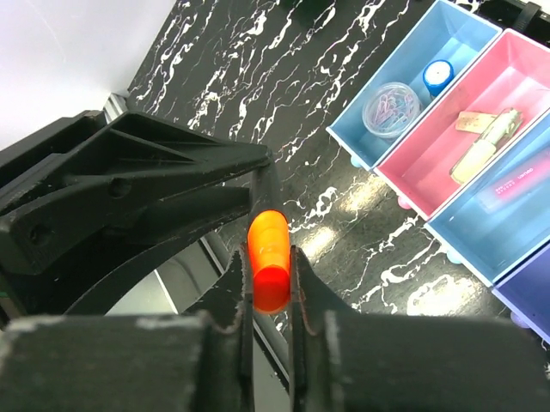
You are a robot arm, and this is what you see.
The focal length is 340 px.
Where along the depth axis is the spot at (125,283), counting from the camera? A rough figure will do. Answer: 156 mm
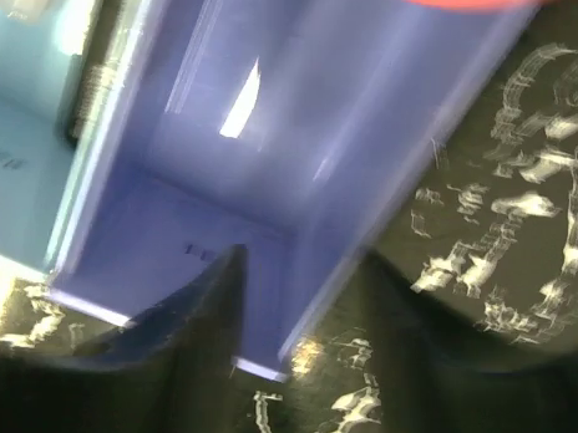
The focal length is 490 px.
Where along the depth axis is the spot at (506,253), counting from the camera? A rough figure will do. Answer: 213 mm
